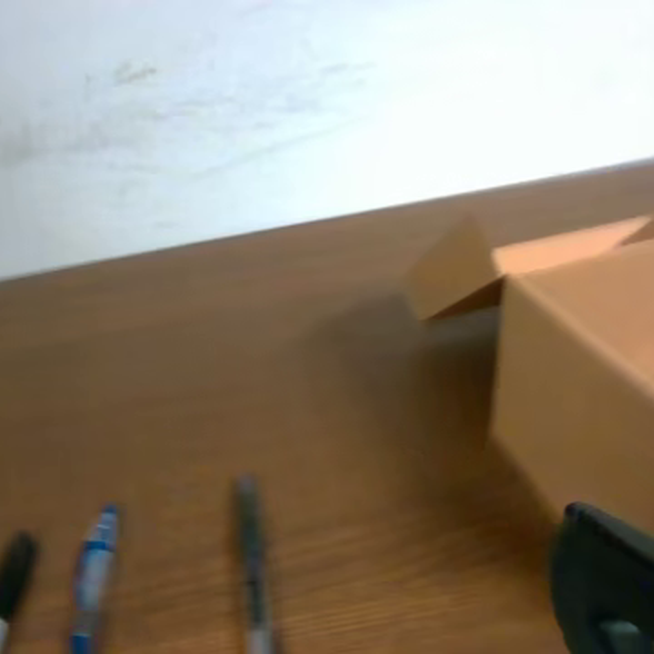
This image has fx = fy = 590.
[request] If someone named the wrong side of the blue pen seen at (93, 571) for the grey pen seen at (249, 507) from the camera's view, which side would a correction say: right or left?
[reply] Right
[request] Split the photo with one vertical cut so the blue pen seen at (93, 571) and the grey pen seen at (249, 507) land in different parts: is the blue pen seen at (93, 571) in the right or left part?
[reply] Left
